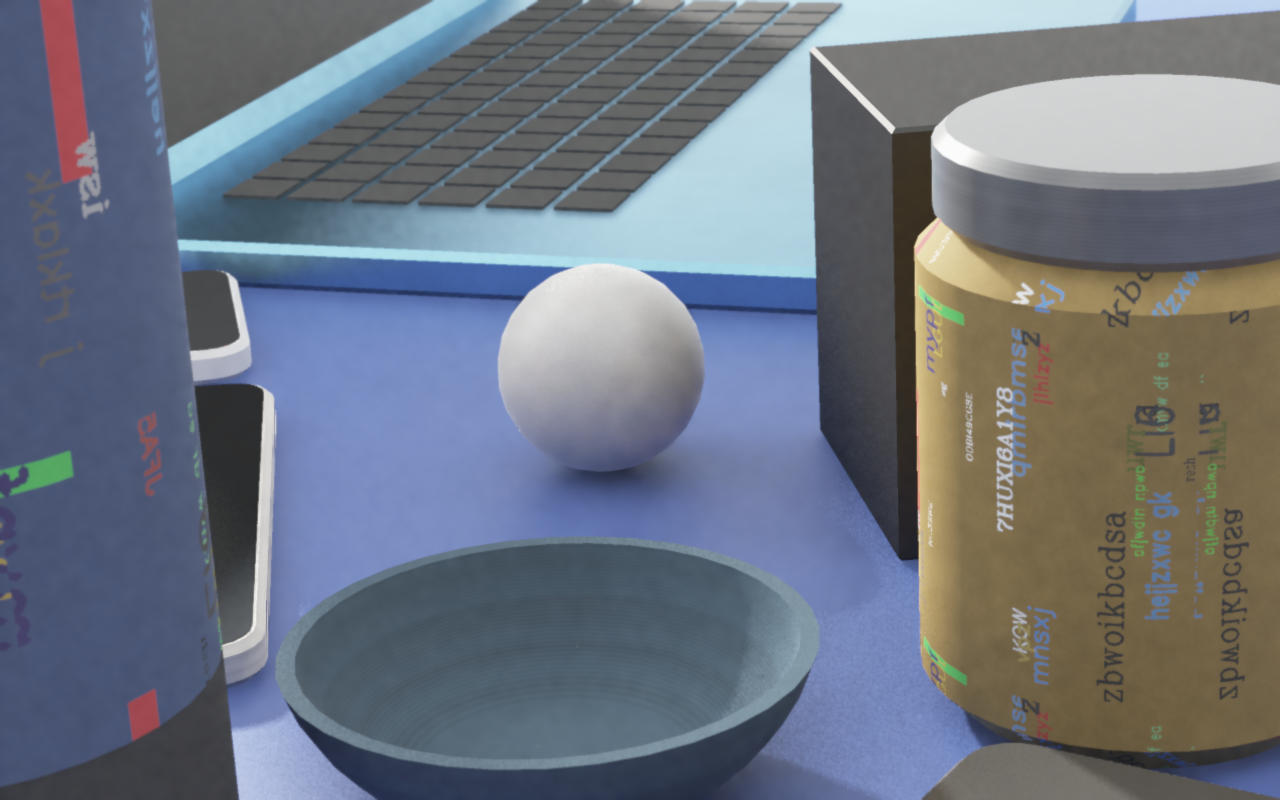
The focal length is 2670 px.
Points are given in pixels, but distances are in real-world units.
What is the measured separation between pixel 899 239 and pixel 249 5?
378mm

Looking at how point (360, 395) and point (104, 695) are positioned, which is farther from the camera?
point (360, 395)

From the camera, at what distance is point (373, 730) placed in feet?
1.40

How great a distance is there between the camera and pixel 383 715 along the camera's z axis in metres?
0.43

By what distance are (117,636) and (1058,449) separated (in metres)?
0.14

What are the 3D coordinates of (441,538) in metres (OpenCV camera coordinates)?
(-0.039, 0.027, 0.523)

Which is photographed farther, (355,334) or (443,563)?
(355,334)

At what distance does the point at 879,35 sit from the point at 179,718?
55.8 centimetres

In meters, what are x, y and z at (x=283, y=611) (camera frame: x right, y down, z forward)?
(-0.066, 0.039, 0.493)

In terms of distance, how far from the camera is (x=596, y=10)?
93.5cm

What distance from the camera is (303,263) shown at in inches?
26.68

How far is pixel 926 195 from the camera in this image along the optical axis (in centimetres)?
47.7

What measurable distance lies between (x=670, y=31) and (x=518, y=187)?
0.19 m

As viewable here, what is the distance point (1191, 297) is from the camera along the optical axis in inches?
15.32

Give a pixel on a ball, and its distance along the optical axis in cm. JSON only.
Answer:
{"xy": [601, 367], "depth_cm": 52.7}

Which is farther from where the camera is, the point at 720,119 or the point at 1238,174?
the point at 720,119

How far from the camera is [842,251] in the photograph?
0.53 metres

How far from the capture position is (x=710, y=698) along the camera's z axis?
1.423 feet
